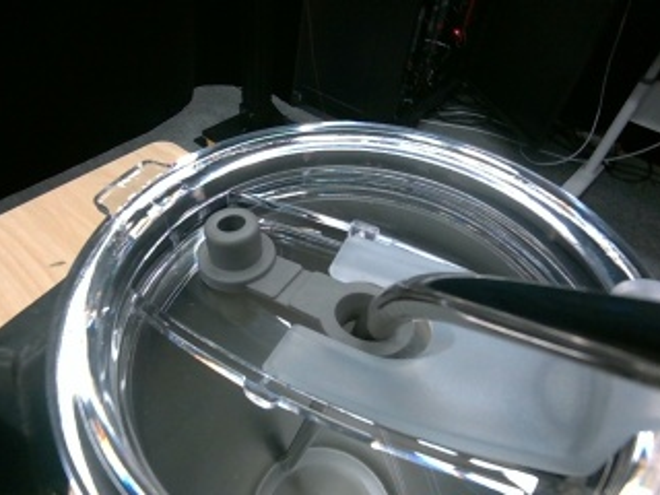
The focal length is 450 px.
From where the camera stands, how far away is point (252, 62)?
1.494 m

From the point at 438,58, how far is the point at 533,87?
363mm

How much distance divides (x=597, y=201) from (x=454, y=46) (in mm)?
788

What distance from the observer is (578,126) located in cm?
183.9

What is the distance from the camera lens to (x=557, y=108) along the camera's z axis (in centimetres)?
158.8

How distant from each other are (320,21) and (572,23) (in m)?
0.797

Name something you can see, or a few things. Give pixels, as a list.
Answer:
- clear lid (174, 207)
- dark straw (584, 318)
- grey plug (234, 242)

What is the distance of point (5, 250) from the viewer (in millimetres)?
435

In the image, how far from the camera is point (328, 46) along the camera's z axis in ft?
4.928

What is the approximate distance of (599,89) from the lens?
67.93 inches

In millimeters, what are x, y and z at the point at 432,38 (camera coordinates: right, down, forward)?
(375, -775, 1679)

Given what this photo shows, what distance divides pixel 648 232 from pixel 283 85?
52.98 inches

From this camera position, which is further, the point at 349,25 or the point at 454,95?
the point at 454,95

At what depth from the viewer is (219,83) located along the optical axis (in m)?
1.584

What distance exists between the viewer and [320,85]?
5.323ft

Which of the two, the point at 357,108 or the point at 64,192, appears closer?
the point at 64,192

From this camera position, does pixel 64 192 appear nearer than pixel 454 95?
Yes

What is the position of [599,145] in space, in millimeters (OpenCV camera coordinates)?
(966, -368, 1672)
